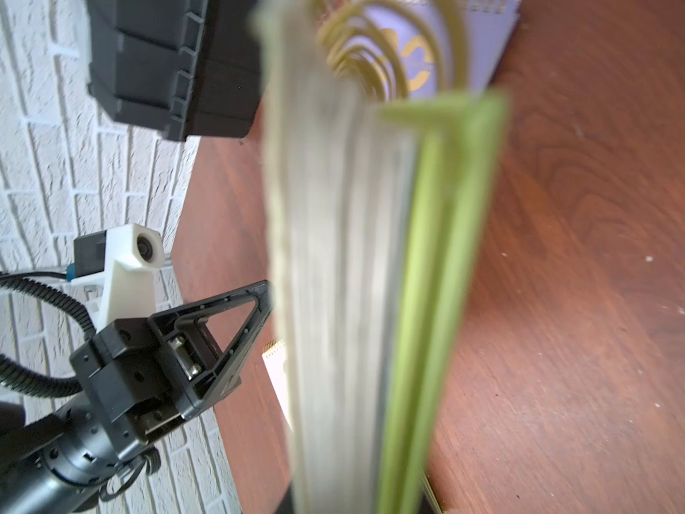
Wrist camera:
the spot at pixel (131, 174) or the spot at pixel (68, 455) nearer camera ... the spot at pixel (68, 455)
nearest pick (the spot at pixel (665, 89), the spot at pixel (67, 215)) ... the spot at pixel (665, 89)
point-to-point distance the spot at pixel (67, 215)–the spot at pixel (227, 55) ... 0.62 m
